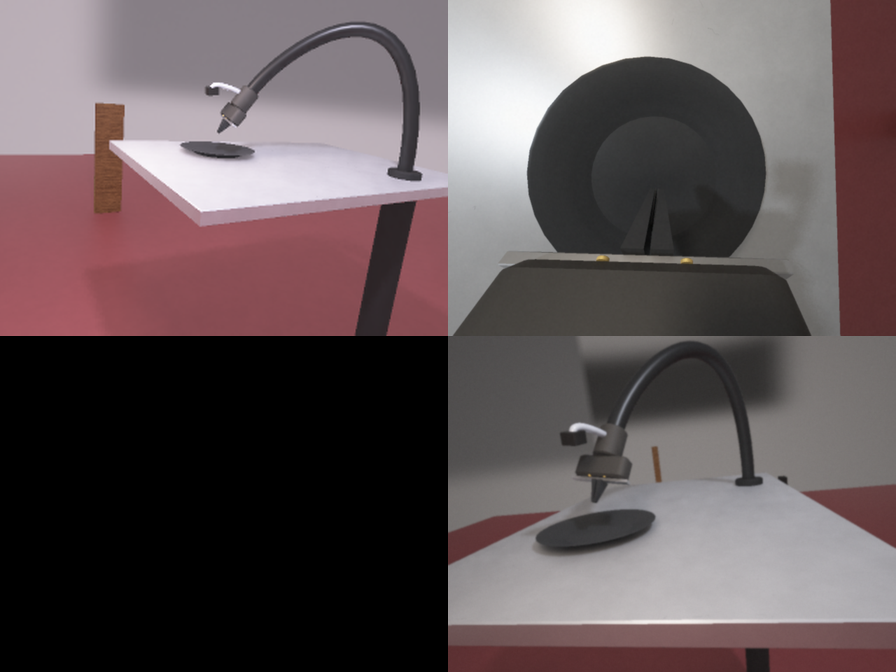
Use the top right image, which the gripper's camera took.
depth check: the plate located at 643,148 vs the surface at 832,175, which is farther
The surface at 832,175
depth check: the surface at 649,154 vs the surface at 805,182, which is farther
The surface at 805,182
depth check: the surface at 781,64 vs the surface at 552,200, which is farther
The surface at 781,64
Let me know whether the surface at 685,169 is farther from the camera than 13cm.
Yes
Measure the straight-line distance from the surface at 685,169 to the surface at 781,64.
Around 15.9cm
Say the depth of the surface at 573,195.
Around 16.0cm
